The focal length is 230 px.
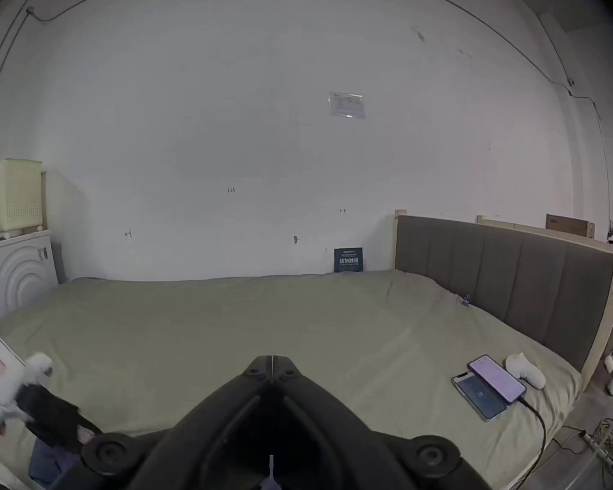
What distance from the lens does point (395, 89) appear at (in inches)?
49.23

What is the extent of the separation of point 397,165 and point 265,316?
1.165 meters

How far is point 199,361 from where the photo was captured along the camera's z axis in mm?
459

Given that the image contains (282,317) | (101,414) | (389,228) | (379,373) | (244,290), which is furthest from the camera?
(389,228)

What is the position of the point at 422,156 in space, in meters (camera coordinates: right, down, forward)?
(0.768, -0.574, 1.348)

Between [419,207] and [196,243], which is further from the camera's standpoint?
[419,207]

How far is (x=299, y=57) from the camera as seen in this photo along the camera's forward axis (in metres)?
1.116

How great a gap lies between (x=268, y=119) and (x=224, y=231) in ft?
2.162

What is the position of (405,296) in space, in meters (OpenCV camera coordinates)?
(0.382, 0.192, 0.834)

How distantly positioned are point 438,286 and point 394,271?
1.168 ft

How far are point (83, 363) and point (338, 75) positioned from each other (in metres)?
1.736

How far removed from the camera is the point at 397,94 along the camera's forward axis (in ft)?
4.127

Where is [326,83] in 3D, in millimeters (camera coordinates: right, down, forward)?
(146, -949, 1171)

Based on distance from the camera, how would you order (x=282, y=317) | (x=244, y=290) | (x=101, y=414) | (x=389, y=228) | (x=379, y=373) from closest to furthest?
(x=101, y=414) < (x=379, y=373) < (x=282, y=317) < (x=244, y=290) < (x=389, y=228)

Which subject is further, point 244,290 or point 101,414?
point 244,290

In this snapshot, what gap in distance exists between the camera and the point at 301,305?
32.31 inches

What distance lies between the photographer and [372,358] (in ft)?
1.637

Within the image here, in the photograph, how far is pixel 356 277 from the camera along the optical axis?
115.5 centimetres

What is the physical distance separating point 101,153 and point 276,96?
3.634ft

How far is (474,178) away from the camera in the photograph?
4.774 feet

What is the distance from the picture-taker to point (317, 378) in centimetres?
43.7

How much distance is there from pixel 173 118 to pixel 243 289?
102.5cm

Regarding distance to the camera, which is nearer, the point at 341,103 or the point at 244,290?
the point at 244,290
